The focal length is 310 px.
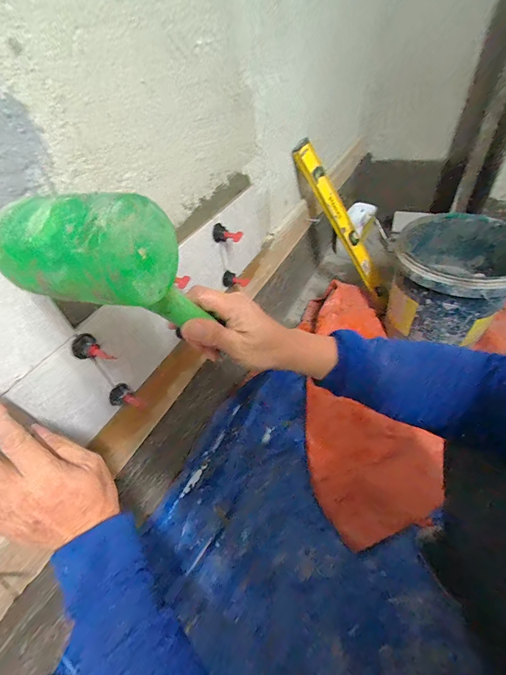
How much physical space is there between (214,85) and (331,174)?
0.991 metres

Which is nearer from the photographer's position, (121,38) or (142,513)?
(121,38)

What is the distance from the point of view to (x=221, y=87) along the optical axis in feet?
1.547

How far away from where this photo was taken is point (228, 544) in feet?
2.168

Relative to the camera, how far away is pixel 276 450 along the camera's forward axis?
78.3 centimetres

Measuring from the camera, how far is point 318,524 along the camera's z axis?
67.5 centimetres

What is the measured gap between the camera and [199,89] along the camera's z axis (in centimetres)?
43.9

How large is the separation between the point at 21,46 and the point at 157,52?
0.162 meters

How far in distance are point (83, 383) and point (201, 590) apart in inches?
19.56

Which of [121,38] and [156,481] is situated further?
[156,481]

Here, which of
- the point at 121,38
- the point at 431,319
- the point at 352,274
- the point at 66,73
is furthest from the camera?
the point at 352,274

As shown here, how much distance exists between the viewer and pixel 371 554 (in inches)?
24.73

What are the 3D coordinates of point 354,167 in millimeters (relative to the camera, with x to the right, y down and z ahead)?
(414, -691, 1268)

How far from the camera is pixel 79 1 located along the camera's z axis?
0.288 m

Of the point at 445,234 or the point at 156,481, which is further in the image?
the point at 445,234

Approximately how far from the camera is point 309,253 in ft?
3.690

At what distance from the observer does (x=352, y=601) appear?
0.593 meters

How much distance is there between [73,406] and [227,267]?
0.363 m

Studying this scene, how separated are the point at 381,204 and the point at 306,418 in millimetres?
1222

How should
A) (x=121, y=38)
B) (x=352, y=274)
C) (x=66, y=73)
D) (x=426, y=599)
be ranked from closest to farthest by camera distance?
(x=66, y=73)
(x=121, y=38)
(x=426, y=599)
(x=352, y=274)

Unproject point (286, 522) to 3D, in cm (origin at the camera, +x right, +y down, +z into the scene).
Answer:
(7.3, 40.8, 68.5)

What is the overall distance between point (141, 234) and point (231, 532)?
69.8 centimetres

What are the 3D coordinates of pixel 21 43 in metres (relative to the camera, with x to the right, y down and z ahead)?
(-0.196, -0.249, 0.264)
